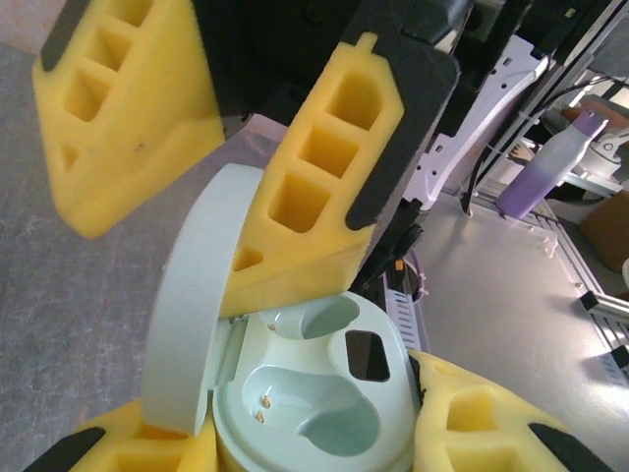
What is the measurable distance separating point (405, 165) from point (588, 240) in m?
2.93

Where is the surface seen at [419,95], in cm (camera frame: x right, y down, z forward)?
(2.2, -2.8, 7.7)

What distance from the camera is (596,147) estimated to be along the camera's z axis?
1.08 meters

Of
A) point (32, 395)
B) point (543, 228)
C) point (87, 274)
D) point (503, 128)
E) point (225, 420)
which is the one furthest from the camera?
point (543, 228)

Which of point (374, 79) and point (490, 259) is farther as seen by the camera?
point (490, 259)

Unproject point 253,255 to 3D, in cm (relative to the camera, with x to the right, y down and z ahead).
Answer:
(-1.1, 0.4, 7.8)

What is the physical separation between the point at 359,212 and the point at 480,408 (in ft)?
0.14

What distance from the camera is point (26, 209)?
43.7cm

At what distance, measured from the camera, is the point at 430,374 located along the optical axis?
0.251 feet

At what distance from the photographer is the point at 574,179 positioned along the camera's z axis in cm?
112.4

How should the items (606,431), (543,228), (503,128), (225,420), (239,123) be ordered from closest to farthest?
(225,420) → (239,123) → (606,431) → (503,128) → (543,228)

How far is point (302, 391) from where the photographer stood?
2.84 inches

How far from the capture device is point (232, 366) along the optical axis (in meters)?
0.07

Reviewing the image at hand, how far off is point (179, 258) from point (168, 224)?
468mm

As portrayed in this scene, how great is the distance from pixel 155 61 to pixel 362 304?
0.247 feet

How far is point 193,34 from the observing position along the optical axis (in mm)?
99

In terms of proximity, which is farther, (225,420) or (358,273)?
(358,273)

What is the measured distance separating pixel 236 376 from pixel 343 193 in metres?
0.04

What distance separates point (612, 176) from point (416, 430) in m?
1.41

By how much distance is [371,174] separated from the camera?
0.08m

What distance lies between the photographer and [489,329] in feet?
1.89

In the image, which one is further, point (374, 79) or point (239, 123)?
point (239, 123)

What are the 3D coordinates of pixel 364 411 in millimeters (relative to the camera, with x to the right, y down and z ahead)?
(10, 31, 68)
